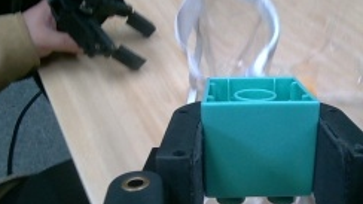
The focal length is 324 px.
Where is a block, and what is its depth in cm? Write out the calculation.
Location: (258, 142)
Edges: (205, 138), (316, 138)
Span in the image = 316 − 205 = 111 px
True span ≈ 3.0 cm
Distance = focal length × true span ÷ span in the image = 324 × 3.0 ÷ 111 = 8.8 cm
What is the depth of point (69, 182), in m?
0.414
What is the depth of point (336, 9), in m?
0.552
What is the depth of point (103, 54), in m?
0.400
